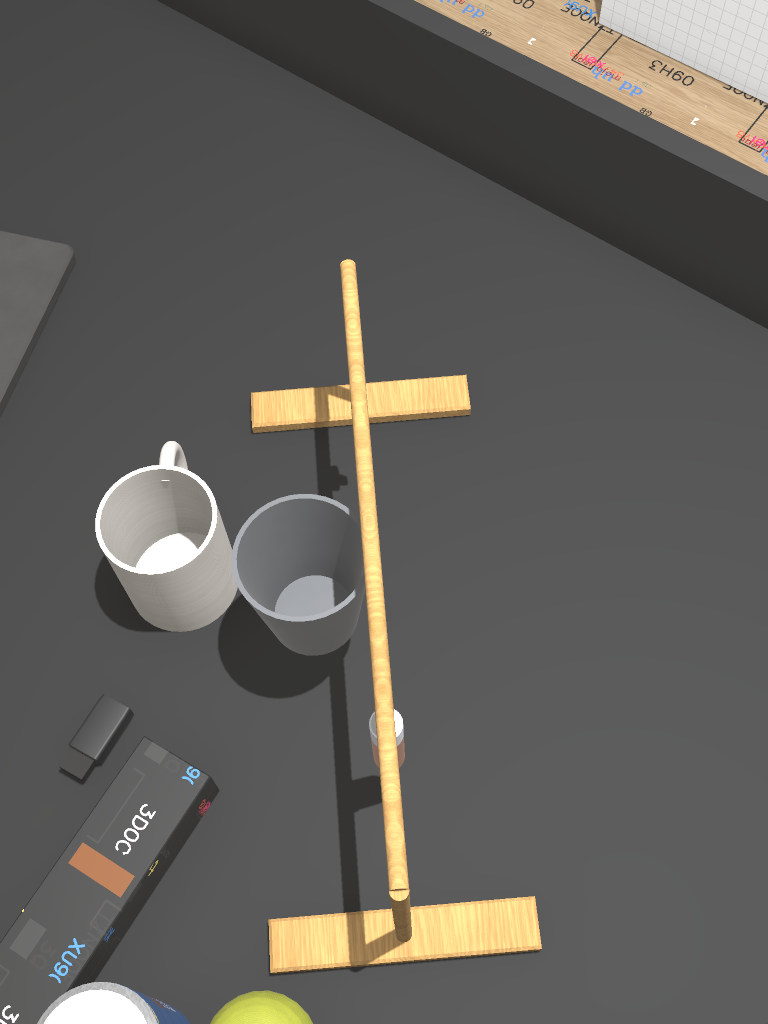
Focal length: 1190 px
<question>The cup seen at (303, 571) — depth (inches)? Answer in JSON.</question>
<answer>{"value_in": 30.2}</answer>
<question>Report the depth value at the plug seen at (96, 737). In inches, please. Answer in JSON.</question>
<answer>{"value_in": 29.9}</answer>
<question>whether the mug seen at (164, 536) is farther from the viewer than the spot at pixel (111, 129)
Answer in JSON.</question>
<answer>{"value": false}</answer>
<question>Could you estimate how much farther the spot at pixel (741, 90) is from the camera than the spot at pixel (170, 472) (inches)? Answer in JSON.</question>
<answer>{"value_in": 43.6}</answer>
